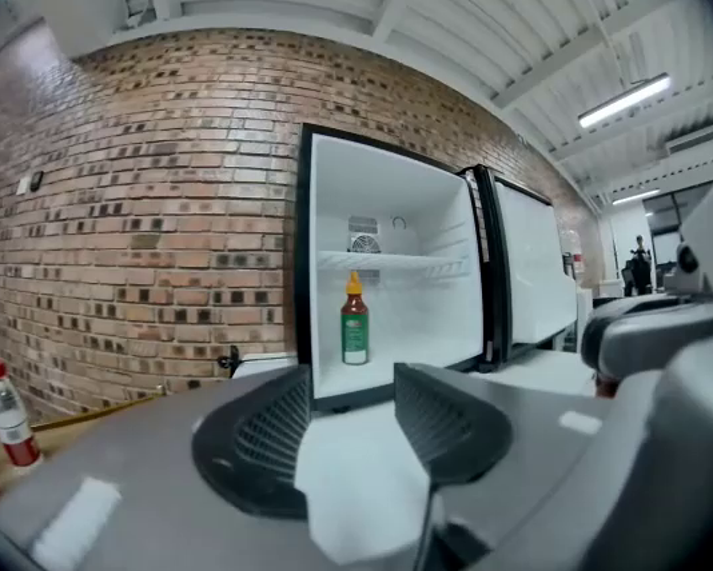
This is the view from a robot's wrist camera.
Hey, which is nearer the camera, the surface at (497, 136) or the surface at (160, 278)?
The surface at (160, 278) is in front.
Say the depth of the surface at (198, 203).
That's 535 millimetres.
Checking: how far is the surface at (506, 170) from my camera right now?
About 1216 millimetres.
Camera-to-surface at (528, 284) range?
About 366 millimetres from the camera.
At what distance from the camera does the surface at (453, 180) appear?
It's 420 millimetres away.
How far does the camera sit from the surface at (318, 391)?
Roughly 276 millimetres from the viewpoint.
